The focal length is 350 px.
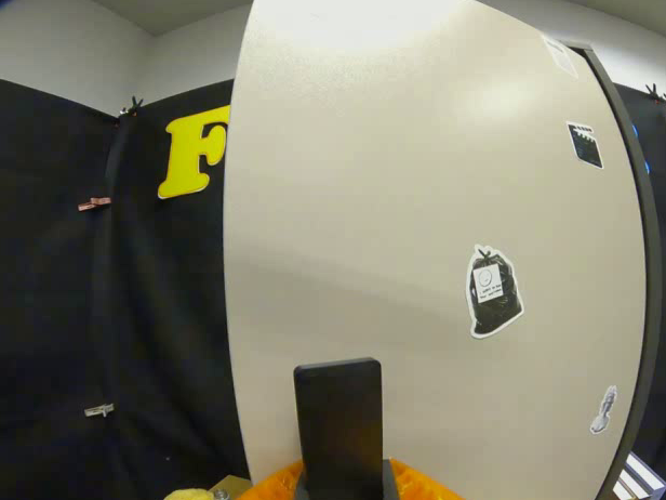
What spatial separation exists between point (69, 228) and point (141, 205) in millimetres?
220

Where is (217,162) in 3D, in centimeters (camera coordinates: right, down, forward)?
(-29.1, -26.4, 85.5)

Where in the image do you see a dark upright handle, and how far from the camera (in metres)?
[337,418], 0.100 metres

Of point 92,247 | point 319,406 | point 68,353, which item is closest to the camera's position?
point 319,406

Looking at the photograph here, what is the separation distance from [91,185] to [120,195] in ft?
0.363

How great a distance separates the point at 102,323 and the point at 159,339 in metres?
0.185

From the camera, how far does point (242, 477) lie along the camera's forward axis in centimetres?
72.7

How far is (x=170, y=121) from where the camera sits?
0.914 meters

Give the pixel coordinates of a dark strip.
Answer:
(650,277)

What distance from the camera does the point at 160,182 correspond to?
2.871 feet

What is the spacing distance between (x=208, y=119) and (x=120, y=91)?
51.3cm

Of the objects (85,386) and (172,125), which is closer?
(85,386)

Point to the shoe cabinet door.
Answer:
(410, 234)

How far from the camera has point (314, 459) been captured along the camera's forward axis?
96 millimetres

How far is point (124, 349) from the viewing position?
0.801m

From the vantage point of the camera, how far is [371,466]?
9.9 centimetres

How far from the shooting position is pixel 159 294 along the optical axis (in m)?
0.818

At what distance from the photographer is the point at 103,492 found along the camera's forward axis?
59.3 cm

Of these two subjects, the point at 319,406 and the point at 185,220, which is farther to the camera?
the point at 185,220

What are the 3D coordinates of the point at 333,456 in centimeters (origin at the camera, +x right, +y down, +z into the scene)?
(-0.1, 7.7, 9.7)
